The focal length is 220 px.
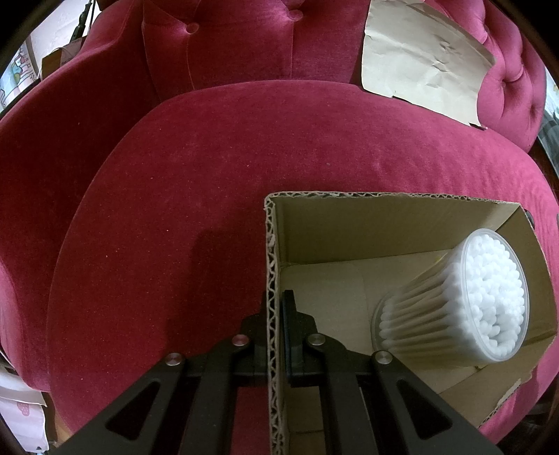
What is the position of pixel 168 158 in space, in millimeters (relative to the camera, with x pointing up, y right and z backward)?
(91, -118, -200)

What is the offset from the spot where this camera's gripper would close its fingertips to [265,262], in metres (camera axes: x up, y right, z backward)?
(0.021, -0.007, -0.011)

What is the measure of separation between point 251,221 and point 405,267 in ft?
0.388

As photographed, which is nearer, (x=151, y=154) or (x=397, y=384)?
(x=397, y=384)

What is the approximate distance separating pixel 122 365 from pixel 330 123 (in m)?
0.306

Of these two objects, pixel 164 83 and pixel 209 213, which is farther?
pixel 164 83

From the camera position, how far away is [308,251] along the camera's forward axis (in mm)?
124

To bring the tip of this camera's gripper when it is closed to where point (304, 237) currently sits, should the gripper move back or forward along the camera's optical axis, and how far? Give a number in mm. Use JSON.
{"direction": "back", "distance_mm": 19}

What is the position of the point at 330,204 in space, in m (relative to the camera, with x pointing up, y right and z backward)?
(0.016, 0.023, -0.090)

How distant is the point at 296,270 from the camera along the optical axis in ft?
0.452

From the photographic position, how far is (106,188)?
189 millimetres

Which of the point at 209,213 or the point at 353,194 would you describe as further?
the point at 209,213

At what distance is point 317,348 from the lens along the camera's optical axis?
0.070 meters

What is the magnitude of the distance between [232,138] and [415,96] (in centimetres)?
32.3

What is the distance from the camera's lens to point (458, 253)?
5.7 centimetres

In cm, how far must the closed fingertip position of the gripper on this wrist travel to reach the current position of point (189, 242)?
7.6

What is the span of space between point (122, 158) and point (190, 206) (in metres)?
0.162

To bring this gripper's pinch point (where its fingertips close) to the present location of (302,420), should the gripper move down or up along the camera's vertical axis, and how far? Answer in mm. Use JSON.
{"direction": "down", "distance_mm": 70}

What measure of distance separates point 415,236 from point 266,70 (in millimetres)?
363

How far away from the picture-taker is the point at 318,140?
7.88 inches

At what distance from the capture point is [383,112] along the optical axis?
23.1cm

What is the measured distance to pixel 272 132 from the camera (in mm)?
209

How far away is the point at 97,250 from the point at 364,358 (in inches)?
8.74

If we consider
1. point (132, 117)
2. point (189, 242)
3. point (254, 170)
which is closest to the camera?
point (189, 242)

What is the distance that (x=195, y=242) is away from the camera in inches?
5.92

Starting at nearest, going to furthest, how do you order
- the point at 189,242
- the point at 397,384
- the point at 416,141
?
the point at 397,384
the point at 189,242
the point at 416,141

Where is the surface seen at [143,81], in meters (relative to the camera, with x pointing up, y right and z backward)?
(0.300, -0.251, -0.260)
